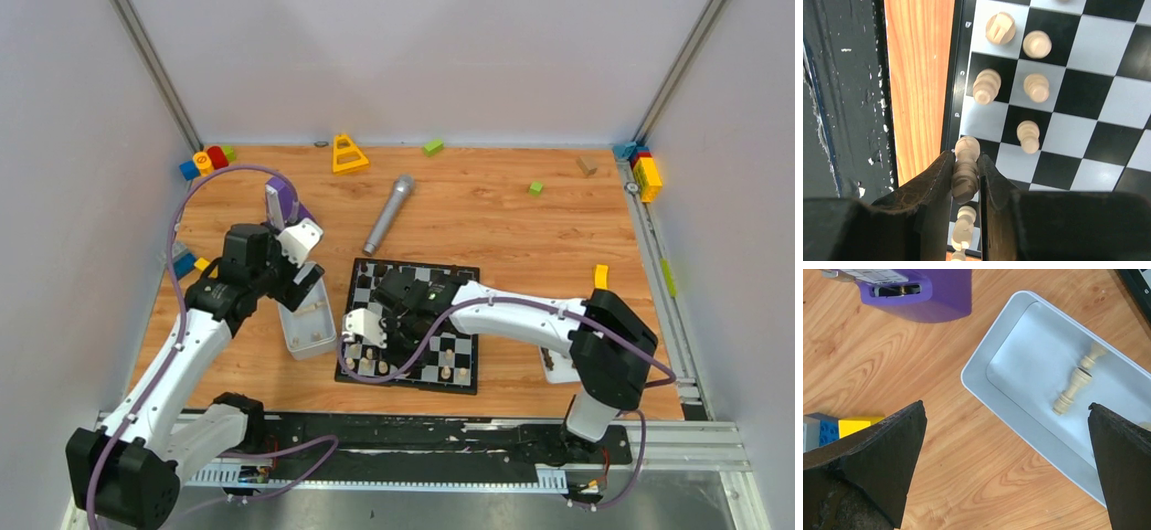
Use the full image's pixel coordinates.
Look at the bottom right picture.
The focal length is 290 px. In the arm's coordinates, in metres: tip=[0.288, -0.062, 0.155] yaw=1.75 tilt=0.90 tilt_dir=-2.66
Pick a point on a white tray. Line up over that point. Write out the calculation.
White tray: at (989, 392)
Spot straight below the gripper: (1056, 387)
Gap right in the picture ≈ -0.059 m
Gap up in the picture ≈ -0.005 m
Picture right, in the arm's axes = (cos(yaw), sin(yaw)) = (cos(1.75), sin(1.75)) = (-0.178, 0.984)
Picture up, in the arm's axes = (-sin(yaw), cos(yaw)) = (-0.984, -0.178)
Move = gap right · picture right + gap up · picture up = -0.059 · (-0.178, 0.984) + (-0.005) · (-0.984, -0.178) = (0.015, -0.057) m
Goal = tip + move = (0.288, -0.062) + (0.015, -0.057) = (0.303, -0.119) m
Length of the move = √(0.015² + (-0.057)²) = 0.059 m
Lined up already (within 0.02 m)? 0.059 ≥ 0.02, so no
